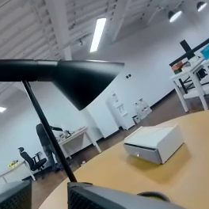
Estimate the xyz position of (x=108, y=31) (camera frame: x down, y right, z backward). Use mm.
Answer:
(-2282, 282, -3730)

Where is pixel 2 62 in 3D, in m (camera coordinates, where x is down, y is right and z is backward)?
(-0.085, -0.168, -0.155)

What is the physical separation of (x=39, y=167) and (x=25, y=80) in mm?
3522

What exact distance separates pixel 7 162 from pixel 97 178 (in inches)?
162.66

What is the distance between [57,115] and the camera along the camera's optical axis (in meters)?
3.385

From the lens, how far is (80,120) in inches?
139.22

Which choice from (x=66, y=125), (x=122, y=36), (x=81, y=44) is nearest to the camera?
(x=81, y=44)

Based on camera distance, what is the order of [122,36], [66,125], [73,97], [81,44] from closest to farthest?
[73,97] < [81,44] < [66,125] < [122,36]

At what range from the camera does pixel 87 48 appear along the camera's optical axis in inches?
150.54

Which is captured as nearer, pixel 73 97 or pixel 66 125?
pixel 73 97

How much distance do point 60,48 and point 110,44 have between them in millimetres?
1902

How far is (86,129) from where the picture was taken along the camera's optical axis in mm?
2864

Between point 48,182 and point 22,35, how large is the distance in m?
3.264

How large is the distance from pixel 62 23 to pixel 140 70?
292.9 cm

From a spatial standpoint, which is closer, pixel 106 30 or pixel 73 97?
pixel 73 97

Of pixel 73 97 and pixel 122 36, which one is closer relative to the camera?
pixel 73 97

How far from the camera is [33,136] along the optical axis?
3.123 metres

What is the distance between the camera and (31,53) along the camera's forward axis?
230.4cm

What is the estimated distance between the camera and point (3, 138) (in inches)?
110.85

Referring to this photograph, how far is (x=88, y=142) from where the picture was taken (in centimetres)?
353.4

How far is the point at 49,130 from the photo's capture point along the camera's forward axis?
0.175 meters

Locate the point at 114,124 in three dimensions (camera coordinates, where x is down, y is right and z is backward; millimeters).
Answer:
(556, 299, -3634)

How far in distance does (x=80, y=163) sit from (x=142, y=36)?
4.564 m
